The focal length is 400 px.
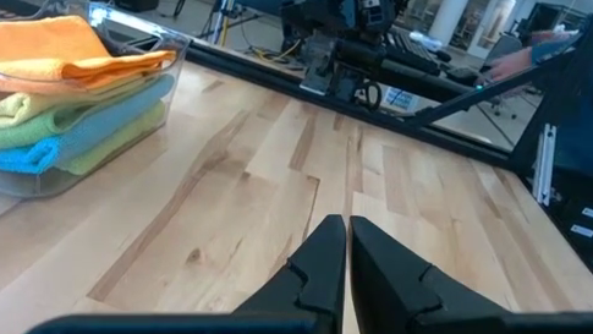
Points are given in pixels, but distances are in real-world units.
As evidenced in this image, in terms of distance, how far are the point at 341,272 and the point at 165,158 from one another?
30.6 cm

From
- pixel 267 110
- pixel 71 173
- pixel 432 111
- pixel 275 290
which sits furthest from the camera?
pixel 432 111

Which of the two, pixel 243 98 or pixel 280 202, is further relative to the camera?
pixel 243 98

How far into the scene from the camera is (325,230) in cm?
9.4

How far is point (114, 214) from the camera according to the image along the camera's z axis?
0.929ft

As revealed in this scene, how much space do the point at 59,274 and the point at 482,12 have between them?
3303mm

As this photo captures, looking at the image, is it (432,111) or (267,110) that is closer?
(267,110)

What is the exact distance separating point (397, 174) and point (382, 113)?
14.8cm

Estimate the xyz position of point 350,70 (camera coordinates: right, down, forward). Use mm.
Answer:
(88, -157, 639)

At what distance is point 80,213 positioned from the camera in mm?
279

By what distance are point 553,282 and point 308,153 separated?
10.29 inches

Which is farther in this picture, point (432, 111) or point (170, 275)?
point (432, 111)

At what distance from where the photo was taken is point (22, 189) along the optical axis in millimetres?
284

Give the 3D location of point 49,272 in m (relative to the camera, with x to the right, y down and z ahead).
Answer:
(-0.146, 0.062, 0.237)

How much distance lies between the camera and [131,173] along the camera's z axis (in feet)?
1.064

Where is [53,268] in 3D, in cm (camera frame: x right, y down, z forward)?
(-14.5, 6.0, 23.9)

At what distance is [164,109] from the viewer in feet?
1.368

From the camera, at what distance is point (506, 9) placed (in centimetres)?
282.5

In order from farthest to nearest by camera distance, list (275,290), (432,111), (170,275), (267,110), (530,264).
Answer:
(432,111) > (267,110) > (530,264) > (170,275) > (275,290)

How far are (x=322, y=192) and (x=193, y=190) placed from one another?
11.9 cm

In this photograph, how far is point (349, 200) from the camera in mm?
373

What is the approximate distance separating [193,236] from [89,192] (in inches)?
3.42

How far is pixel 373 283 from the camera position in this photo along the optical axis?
0.252ft
